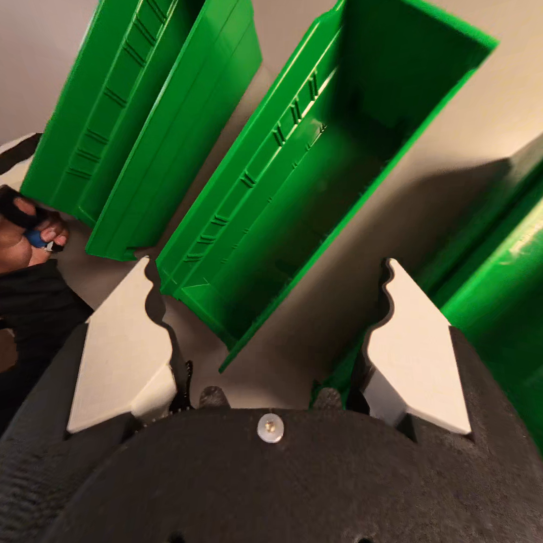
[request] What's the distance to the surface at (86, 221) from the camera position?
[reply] Relative to the camera, the surface at (86, 221) sits at a depth of 28.0 cm.
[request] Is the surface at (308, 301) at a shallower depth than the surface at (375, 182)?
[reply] no
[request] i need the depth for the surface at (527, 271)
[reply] Seen from the camera, the surface at (527, 271) lies at a depth of 19.7 cm.
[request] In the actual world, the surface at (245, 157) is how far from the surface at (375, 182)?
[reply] A straight line from the surface at (245, 157) to the surface at (375, 182) would be 10.3 cm long.
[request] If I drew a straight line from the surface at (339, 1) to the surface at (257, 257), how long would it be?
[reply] As the crow flies, the surface at (339, 1) to the surface at (257, 257) is 21.8 cm.
